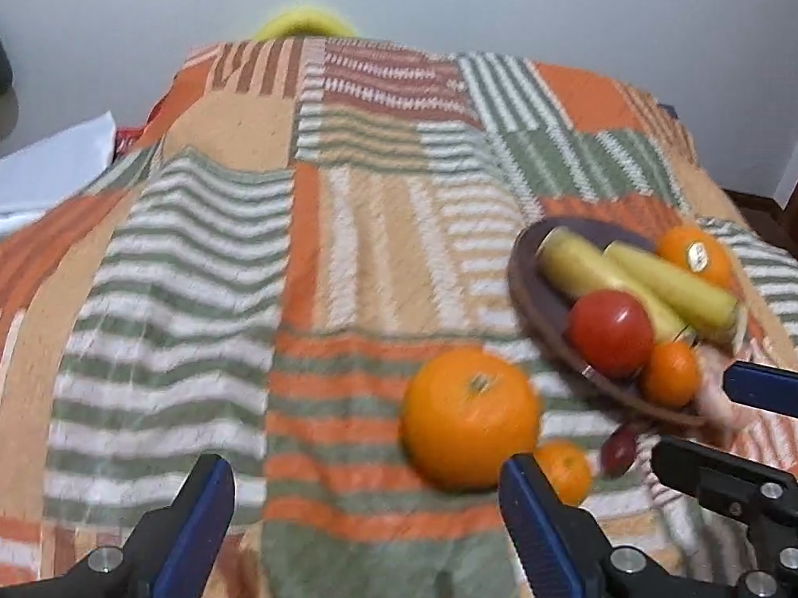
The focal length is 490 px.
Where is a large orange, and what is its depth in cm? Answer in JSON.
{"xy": [471, 411], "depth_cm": 19.8}
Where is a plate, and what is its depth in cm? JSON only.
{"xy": [542, 306], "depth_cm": 27.6}
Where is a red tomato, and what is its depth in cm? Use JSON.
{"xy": [608, 324], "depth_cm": 23.2}
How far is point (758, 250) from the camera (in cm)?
38.6
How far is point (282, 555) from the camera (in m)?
0.169
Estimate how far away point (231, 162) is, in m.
0.382
